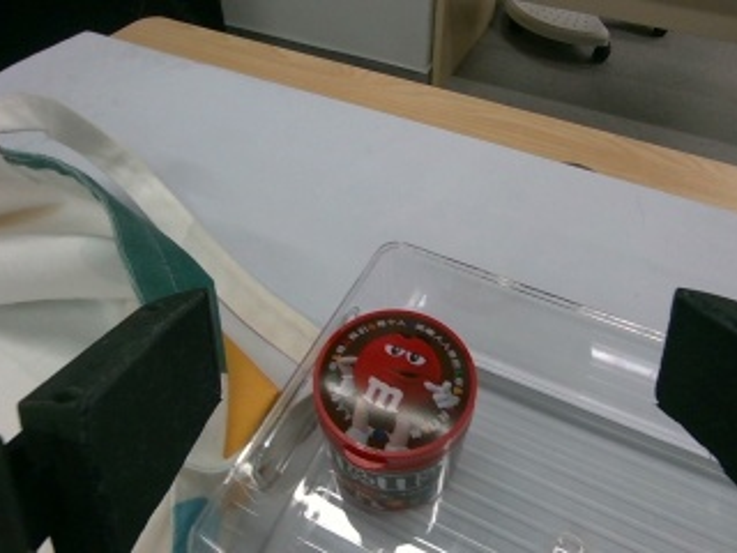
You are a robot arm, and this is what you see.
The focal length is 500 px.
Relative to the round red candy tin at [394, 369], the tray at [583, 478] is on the right in the image.
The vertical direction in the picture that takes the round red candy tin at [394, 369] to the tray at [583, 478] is down.
